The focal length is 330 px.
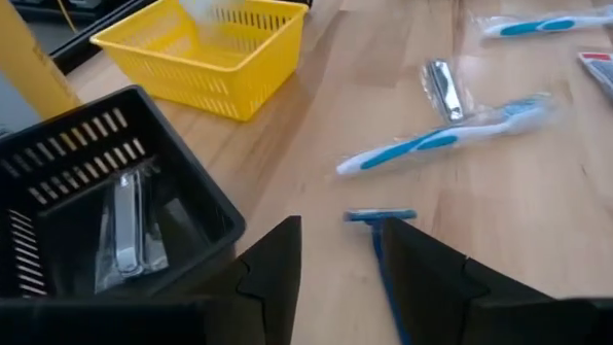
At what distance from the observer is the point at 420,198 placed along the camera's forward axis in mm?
209

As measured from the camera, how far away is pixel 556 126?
24.0cm

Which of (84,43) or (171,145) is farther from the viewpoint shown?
(84,43)

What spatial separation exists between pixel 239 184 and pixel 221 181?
0.045 feet

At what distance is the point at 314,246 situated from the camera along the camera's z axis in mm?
193

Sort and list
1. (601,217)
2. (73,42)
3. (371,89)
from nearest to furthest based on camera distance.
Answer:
(601,217) < (371,89) < (73,42)

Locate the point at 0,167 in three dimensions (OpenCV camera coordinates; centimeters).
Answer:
(-18.4, -0.3, 20.3)

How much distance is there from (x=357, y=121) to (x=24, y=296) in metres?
0.229

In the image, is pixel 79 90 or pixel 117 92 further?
pixel 79 90

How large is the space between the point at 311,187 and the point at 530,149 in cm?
15.5

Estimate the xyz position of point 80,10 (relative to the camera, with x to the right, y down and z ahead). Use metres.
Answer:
(-1.619, -1.158, 2.410)

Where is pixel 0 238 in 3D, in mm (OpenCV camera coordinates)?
(-164, 35, 180)

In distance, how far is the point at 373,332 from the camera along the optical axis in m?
0.159

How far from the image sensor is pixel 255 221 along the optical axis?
0.209 metres

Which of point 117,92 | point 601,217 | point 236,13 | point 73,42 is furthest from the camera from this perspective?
point 73,42

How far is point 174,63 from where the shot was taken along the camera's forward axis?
0.816ft

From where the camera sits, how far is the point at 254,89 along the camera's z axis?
0.260 m

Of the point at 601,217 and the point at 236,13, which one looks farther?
the point at 236,13

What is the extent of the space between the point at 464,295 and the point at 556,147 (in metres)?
0.225

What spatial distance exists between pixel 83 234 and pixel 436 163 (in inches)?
9.25

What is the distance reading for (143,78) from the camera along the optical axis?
11.52 inches

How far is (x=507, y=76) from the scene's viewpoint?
0.934ft

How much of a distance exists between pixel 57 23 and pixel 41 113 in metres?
3.087
